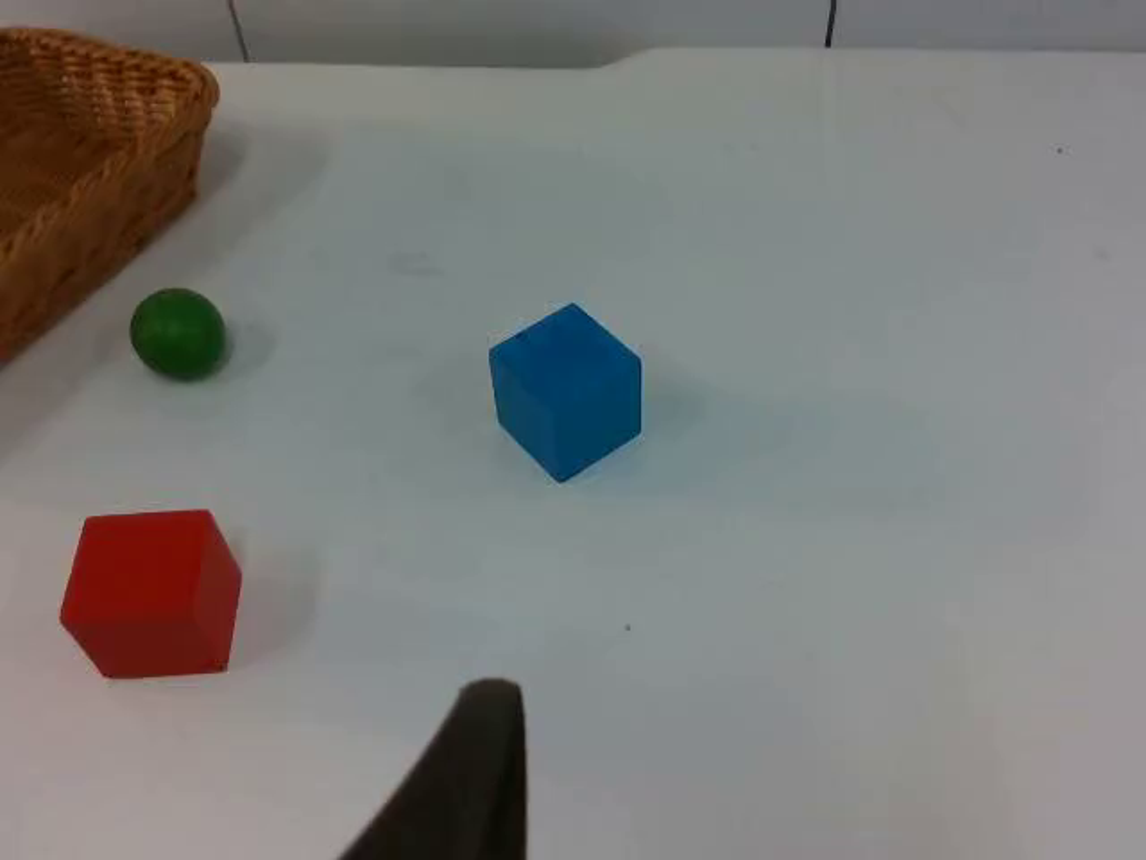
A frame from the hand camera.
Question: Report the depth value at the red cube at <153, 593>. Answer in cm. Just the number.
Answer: 40.9

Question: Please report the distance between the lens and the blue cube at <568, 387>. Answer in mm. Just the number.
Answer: 466

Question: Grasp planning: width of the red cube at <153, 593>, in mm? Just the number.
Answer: 70

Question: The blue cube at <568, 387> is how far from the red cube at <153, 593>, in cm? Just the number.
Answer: 18.3

